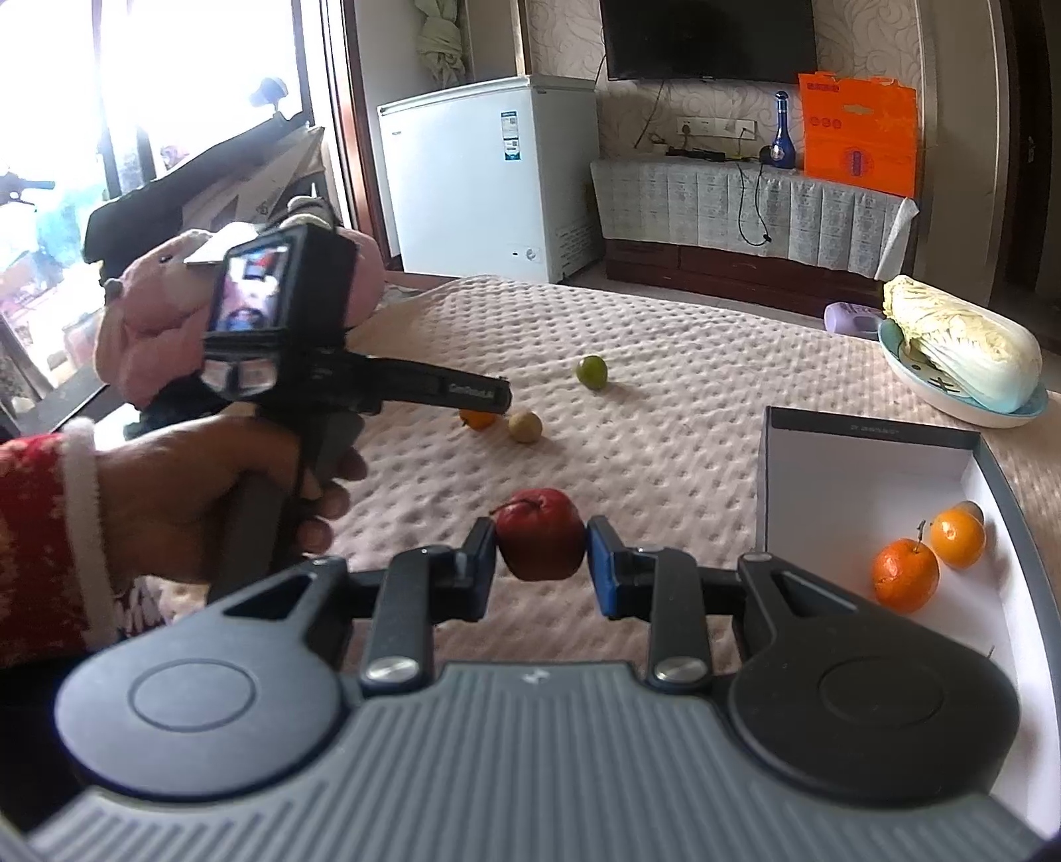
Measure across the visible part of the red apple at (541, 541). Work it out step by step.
Actual size ≈ 2.6 cm
Edges: (533, 488), (548, 581)
Apparent size = √((548 − 533)² + (581 − 488)²) = 94 px
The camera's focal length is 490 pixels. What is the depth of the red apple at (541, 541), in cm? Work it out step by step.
Distance from the camera = focal length × actual size / apparent size = 490 × 2.6 / 94 = 13.6 cm
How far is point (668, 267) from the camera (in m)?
1.824
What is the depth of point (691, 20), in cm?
147.6
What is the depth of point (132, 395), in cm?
41.8
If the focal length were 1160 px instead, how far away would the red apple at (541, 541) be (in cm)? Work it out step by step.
Distance from the camera = focal length × actual size / apparent size = 1160 × 2.6 / 94 = 32.1 cm
